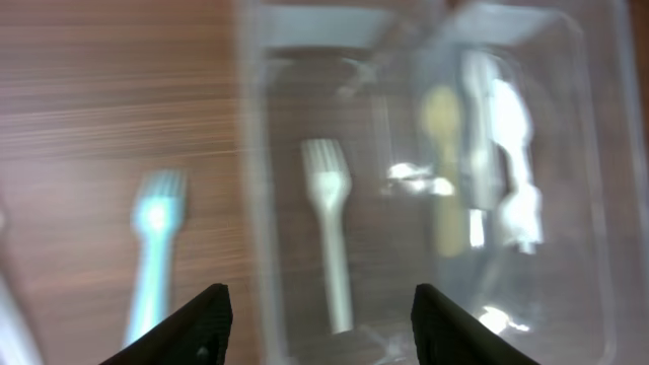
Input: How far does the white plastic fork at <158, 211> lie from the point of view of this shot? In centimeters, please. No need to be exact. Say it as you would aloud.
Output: twenty-six centimetres
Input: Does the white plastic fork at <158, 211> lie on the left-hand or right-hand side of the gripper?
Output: left
